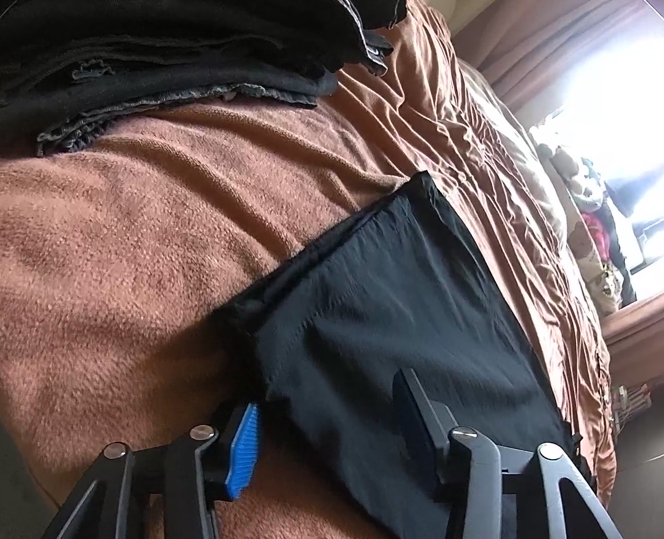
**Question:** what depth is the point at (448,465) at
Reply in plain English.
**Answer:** Depth: 6.4 cm.

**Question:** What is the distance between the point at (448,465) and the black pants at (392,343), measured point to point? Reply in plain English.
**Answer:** The distance is about 9.7 cm.

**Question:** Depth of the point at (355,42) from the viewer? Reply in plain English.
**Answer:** Roughly 15.4 cm.

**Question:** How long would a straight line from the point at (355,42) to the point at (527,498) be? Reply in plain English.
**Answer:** Looks like 23.0 cm.

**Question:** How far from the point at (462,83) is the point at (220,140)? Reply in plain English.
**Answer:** Somewhere around 80.2 cm.

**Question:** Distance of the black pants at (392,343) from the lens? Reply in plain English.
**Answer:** 16.0 cm or so.

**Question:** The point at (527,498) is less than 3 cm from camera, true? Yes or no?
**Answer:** no

